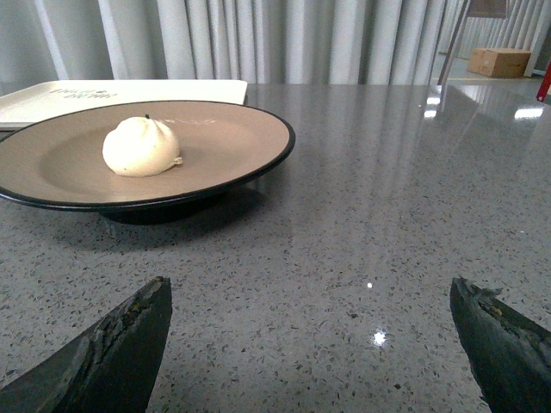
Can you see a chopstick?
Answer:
No.
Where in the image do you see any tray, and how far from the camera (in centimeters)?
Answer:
(104,94), 59 cm
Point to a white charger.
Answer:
No white charger in this image.
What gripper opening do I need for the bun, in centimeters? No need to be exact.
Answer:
6
